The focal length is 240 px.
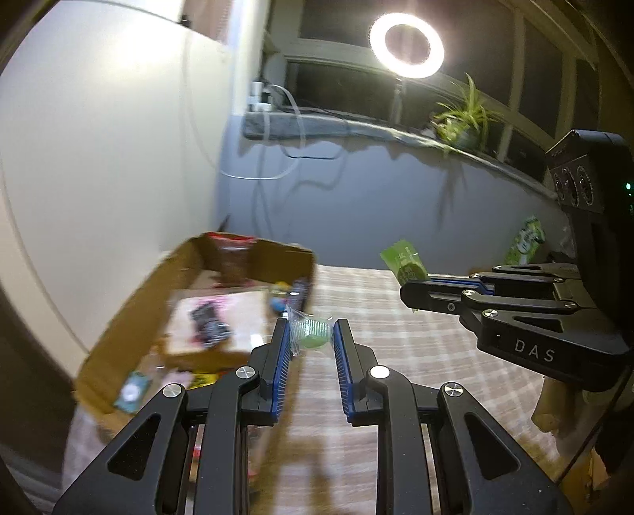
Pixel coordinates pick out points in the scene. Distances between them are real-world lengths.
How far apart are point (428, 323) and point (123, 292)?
1.395 feet

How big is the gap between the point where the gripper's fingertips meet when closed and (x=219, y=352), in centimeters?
10.7

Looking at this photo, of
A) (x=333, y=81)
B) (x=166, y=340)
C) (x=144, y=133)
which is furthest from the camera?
(x=333, y=81)

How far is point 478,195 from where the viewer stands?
2.298 ft

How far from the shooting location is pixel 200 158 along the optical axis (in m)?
0.47

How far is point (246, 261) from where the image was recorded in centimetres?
28.9

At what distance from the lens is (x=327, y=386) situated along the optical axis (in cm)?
22.0

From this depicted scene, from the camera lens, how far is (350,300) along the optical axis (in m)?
0.32

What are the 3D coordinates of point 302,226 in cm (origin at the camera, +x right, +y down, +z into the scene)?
(-3.4, -12.1, 79.2)

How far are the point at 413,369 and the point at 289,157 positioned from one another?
623mm

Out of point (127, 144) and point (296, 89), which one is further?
point (296, 89)

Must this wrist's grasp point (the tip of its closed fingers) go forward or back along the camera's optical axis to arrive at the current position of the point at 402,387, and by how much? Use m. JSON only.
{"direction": "back", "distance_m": 0.060}

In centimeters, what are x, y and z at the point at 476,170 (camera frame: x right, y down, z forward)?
(55.6, -31.5, 65.0)

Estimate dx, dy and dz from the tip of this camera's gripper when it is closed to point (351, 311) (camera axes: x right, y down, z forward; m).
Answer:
(0.050, 0.027, 0.176)

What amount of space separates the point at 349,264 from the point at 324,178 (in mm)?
329

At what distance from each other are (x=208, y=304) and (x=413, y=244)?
30.13 inches

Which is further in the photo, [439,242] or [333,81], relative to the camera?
[333,81]

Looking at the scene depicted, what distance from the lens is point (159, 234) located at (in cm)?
35.9

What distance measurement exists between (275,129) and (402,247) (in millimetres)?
587

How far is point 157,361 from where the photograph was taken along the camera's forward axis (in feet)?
0.67

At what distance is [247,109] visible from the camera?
687 mm

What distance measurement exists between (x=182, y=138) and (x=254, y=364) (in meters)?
0.45

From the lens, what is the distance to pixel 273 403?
7.1 cm

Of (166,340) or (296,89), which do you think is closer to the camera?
(166,340)

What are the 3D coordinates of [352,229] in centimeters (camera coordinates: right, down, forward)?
(12.8, -11.1, 79.5)

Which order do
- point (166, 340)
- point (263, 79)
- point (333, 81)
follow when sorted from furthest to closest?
point (333, 81) > point (263, 79) > point (166, 340)

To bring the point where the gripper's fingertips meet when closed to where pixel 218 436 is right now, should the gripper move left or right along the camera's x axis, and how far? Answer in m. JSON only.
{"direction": "left", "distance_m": 0.025}
